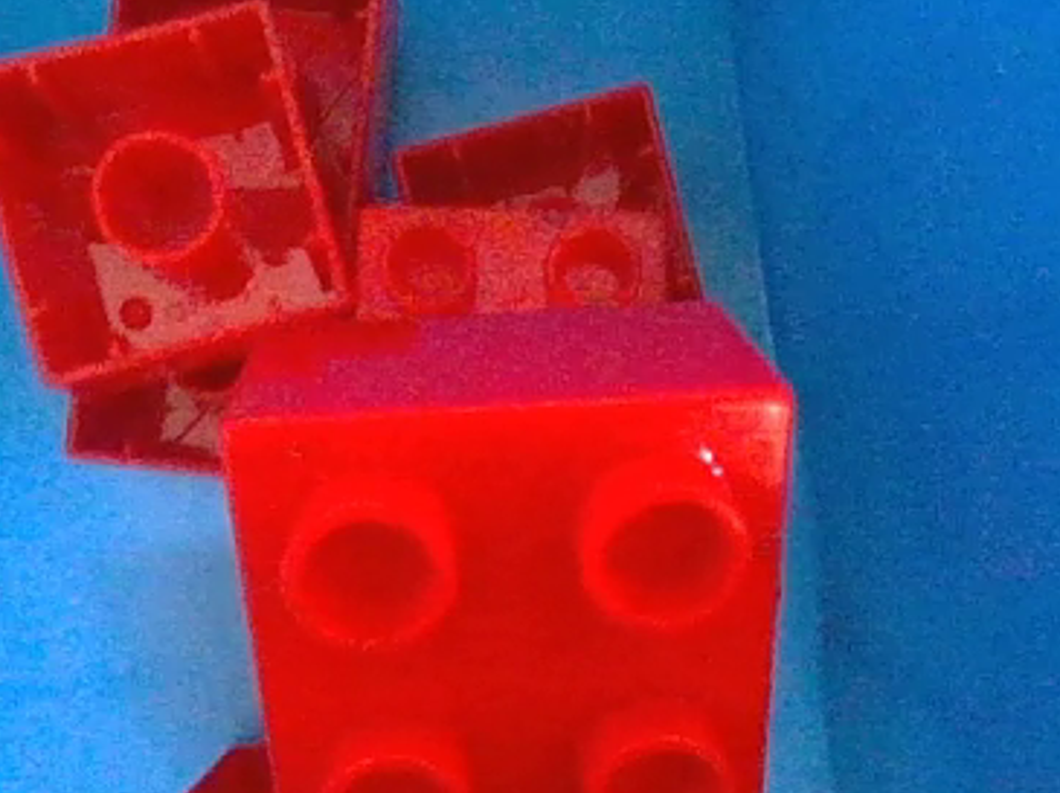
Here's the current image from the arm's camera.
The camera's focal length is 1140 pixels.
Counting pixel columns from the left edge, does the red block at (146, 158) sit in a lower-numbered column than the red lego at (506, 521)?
yes
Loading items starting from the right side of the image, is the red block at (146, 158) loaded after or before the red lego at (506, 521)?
after
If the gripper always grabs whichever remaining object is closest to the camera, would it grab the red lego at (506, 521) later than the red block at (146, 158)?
no
